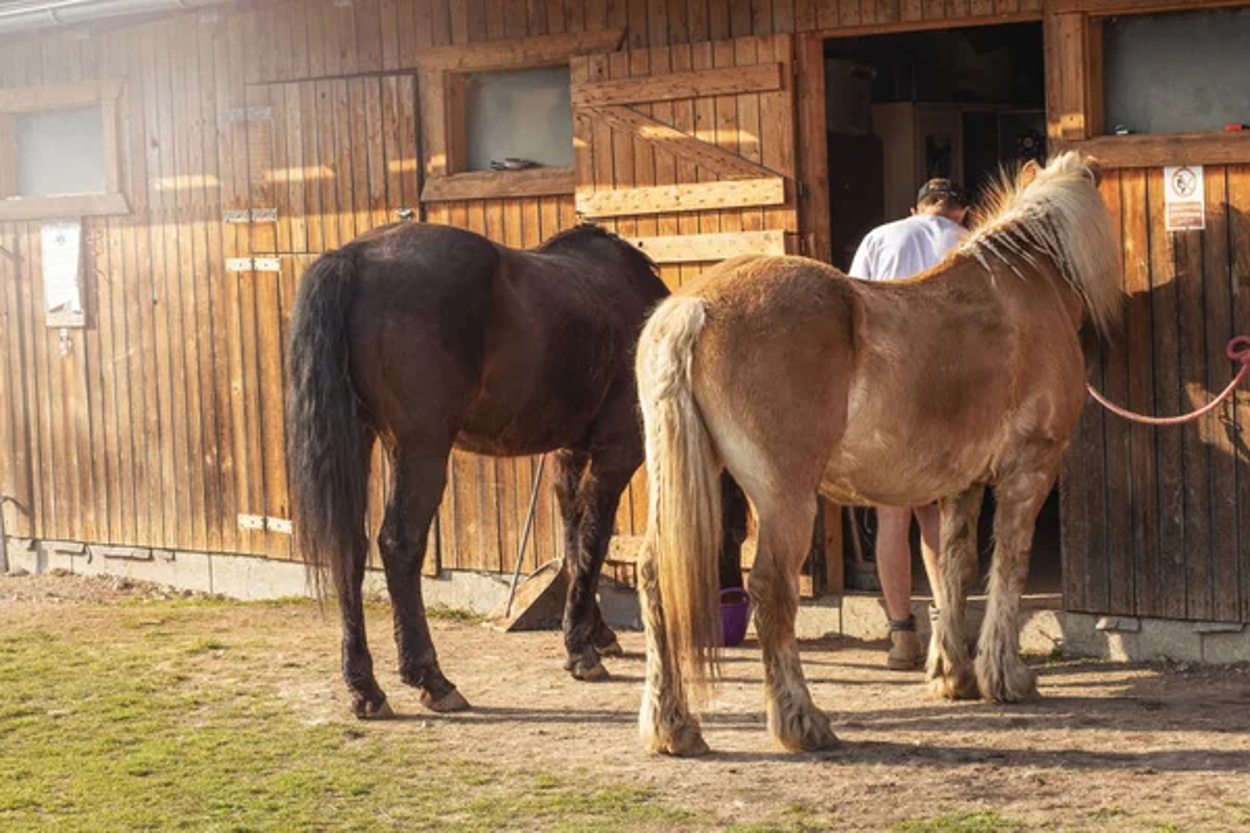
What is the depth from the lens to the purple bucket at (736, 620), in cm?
860.9
